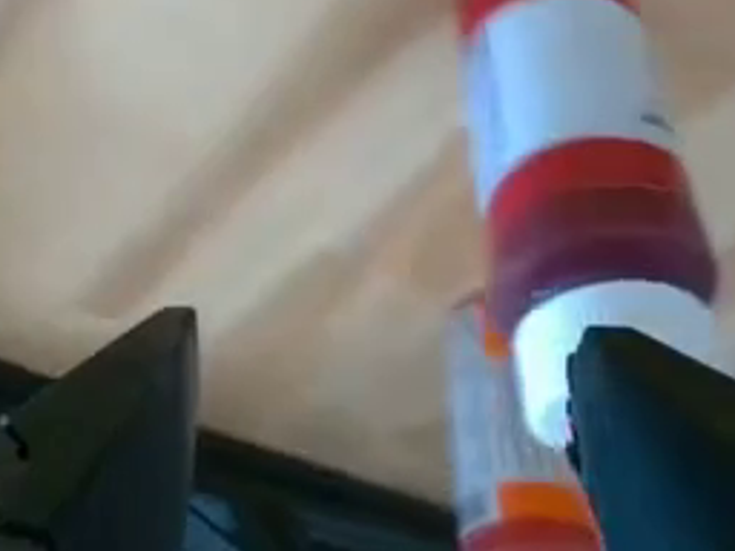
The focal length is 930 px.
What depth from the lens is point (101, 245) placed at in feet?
0.886

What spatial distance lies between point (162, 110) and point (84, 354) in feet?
0.370

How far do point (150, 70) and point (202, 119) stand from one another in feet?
0.063

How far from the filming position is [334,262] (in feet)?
0.875

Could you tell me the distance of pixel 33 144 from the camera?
0.240 m

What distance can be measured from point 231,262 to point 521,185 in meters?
0.128

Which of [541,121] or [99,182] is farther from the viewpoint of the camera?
[99,182]

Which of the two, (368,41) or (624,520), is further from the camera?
(368,41)

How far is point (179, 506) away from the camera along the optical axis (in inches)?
3.85

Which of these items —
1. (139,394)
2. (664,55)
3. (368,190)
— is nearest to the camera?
(139,394)

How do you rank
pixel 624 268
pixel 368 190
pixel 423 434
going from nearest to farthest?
pixel 624 268 → pixel 368 190 → pixel 423 434

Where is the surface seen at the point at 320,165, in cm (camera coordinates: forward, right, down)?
(23.9, -1.3, -2.9)

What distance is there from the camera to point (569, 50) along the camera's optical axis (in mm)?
170

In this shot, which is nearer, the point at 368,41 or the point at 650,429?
the point at 650,429

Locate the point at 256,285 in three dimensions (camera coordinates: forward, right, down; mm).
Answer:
(276, -33, 3)

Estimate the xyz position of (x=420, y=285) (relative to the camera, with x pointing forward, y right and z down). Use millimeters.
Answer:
(274, 15, 2)

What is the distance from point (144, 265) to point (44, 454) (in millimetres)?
213

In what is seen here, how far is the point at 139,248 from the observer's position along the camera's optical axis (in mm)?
271

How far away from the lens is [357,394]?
12.85 inches

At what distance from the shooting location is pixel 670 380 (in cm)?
9.1

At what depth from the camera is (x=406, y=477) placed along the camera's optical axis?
0.381 metres

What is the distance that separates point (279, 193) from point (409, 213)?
0.115 ft

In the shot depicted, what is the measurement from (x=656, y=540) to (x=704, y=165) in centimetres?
16.0
